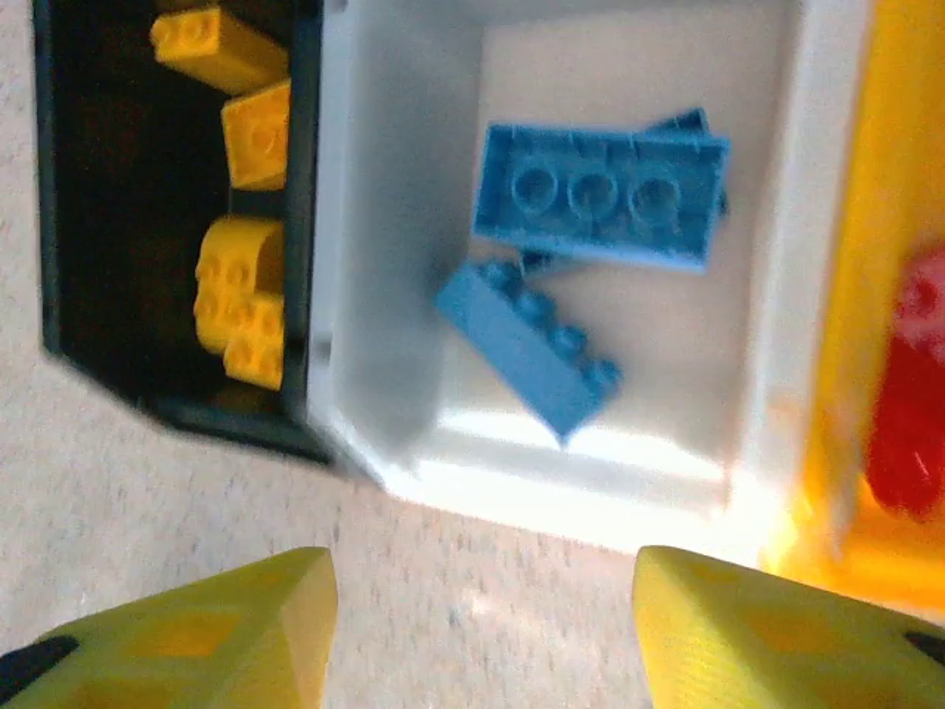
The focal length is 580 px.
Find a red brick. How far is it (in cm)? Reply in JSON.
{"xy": [908, 399], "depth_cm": 14.4}
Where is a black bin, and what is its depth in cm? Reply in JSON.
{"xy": [104, 296], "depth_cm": 21.8}
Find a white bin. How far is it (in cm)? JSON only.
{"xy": [384, 222], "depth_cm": 16.6}
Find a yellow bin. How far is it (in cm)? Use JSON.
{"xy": [877, 177], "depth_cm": 10.3}
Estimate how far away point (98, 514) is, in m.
0.330
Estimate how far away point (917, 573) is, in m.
0.138
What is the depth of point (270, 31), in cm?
22.4
